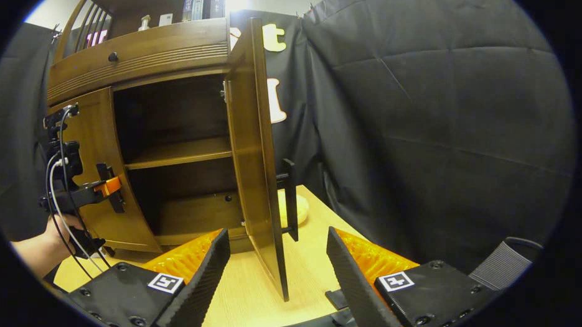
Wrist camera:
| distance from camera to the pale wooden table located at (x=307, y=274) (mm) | 472 |
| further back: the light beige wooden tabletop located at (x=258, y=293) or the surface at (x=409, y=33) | surface at (x=409, y=33) |
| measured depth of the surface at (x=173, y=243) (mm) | 482 |
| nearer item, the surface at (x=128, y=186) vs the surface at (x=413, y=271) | surface at (x=413, y=271) |
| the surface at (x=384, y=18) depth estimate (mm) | 558 |
